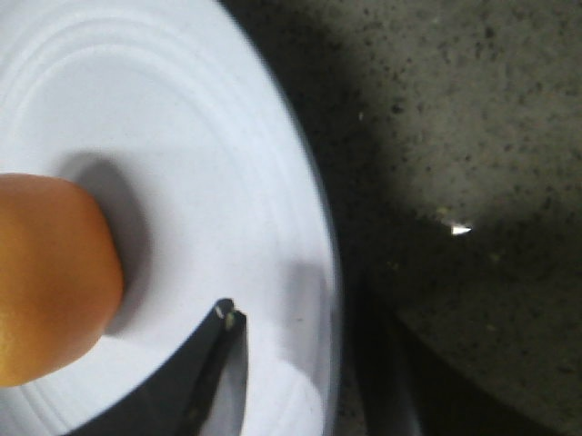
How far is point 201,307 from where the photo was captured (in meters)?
0.16

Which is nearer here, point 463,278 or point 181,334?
point 463,278

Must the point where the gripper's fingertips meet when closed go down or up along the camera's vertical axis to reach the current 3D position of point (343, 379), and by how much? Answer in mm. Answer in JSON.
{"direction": "down", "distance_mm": 19}

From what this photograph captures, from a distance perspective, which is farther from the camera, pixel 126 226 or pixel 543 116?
pixel 126 226

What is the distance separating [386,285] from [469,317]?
2.3cm

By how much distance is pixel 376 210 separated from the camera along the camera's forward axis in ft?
0.42

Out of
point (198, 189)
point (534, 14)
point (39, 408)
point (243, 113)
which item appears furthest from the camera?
point (39, 408)

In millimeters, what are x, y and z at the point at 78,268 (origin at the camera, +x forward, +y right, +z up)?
(148, -69, -20)

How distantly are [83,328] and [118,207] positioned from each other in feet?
0.15

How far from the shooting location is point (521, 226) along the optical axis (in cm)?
11.0

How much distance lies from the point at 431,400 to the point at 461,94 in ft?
0.25

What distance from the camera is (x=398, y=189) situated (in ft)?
0.41

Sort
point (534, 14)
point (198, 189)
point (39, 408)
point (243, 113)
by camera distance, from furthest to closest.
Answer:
1. point (39, 408)
2. point (198, 189)
3. point (243, 113)
4. point (534, 14)

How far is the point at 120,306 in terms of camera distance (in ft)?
0.58

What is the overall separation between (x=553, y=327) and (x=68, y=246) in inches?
5.59

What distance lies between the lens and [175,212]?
15.9 centimetres

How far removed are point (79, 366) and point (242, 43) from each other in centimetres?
15.9

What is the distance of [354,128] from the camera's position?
127 mm

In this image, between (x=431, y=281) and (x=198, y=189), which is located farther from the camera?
(x=198, y=189)

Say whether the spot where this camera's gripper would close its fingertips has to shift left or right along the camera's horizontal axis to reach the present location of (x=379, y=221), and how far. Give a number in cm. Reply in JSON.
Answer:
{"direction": "right", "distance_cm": 2.3}

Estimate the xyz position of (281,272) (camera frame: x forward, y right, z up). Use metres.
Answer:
(0.138, -0.002, -0.020)

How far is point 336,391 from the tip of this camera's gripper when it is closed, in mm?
19

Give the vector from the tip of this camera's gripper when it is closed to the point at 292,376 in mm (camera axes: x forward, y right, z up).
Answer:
(21, -2, -20)

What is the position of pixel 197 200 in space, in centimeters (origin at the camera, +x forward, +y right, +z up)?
(15.4, -3.1, 0.2)

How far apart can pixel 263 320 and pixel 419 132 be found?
0.247 ft

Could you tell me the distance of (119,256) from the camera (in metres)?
0.17

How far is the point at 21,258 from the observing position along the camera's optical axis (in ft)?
0.45
